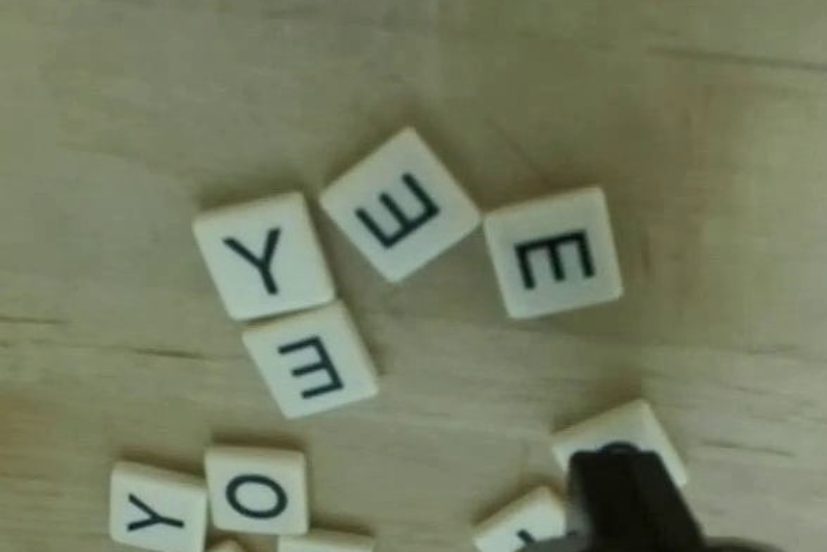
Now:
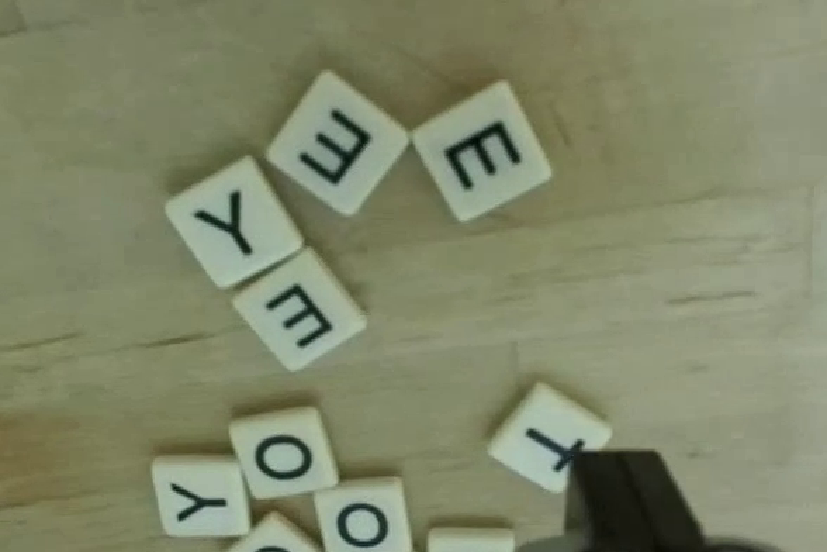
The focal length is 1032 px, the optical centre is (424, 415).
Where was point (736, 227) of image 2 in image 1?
[794, 389]
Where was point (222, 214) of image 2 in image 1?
[255, 247]
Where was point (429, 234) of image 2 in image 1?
[472, 317]
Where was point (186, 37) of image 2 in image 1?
[261, 50]
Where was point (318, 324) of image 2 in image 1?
[329, 380]
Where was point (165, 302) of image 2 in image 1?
[168, 313]
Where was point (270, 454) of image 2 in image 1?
[243, 490]
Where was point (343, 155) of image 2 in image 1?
[404, 222]
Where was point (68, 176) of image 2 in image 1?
[91, 161]
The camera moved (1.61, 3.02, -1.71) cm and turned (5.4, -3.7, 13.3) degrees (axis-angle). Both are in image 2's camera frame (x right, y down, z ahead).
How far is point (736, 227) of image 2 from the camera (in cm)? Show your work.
Same point in image 1: (794, 389)
Lens distortion: small
With the camera's turn undone = (794, 389) rotated by (-5.4, 3.7, -13.3) degrees = (865, 392)
Parallax in y = 392 − 227 = 165 px
Pixels from centre = 392 − 415 = -23 px
Depth = (focal length × move down − pixels from centre × move ahead) / parallax = (1032 × 3.02 − (-23) × (-1.71)) / 165 = (3116.64 − 39.33) / 165 = 3077.31 / 165 = 18.7 cm
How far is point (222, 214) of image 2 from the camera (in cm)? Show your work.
Same point in image 1: (255, 247)
Lens distortion: small
With the camera's turn undone = (255, 247) rotated by (-5.4, 3.7, -13.3) degrees = (301, 381)
Parallax in y = 381 − 214 = 167 px
Pixels from centre = 381 − 415 = -34 px
Depth = (focal length × move down − pixels from centre × move ahead) / parallax = (1032 × 3.02 − (-34) × (-1.71)) / 167 = (3116.64 − 58.14) / 167 = 3058.5 / 167 = 18.3 cm
